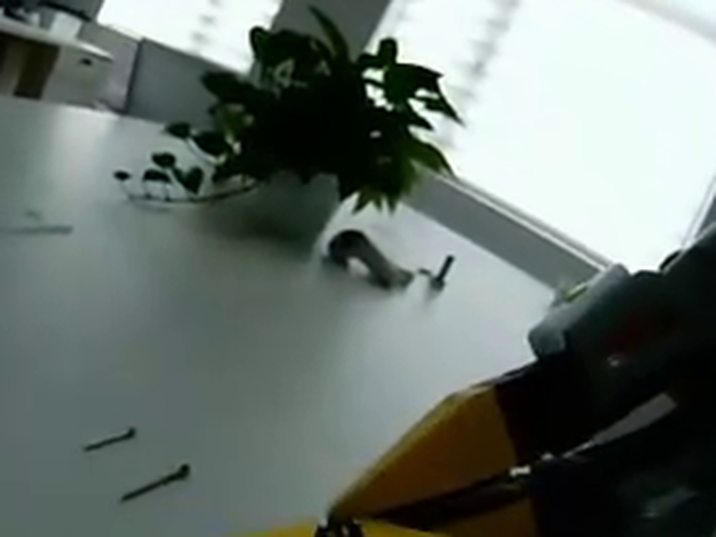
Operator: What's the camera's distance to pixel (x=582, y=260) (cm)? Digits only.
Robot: 226.6
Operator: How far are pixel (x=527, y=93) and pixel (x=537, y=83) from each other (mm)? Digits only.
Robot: 71
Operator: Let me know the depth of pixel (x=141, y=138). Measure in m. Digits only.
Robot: 1.084
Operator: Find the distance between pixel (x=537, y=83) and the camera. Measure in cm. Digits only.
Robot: 236.1
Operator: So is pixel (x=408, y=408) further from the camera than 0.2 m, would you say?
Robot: Yep.
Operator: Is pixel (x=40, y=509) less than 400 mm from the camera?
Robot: Yep.
